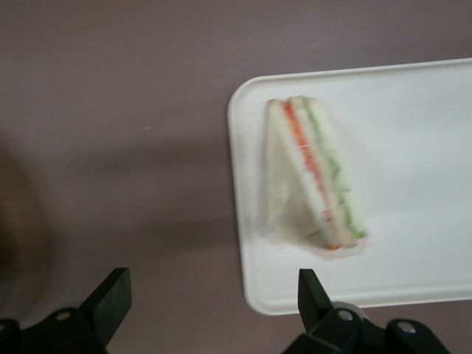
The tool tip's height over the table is 15.2 centimeters.
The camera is 29.6 centimeters above the table.
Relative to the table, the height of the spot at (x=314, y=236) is 2.0 centimeters.
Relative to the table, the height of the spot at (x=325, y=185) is 2.1 centimeters.
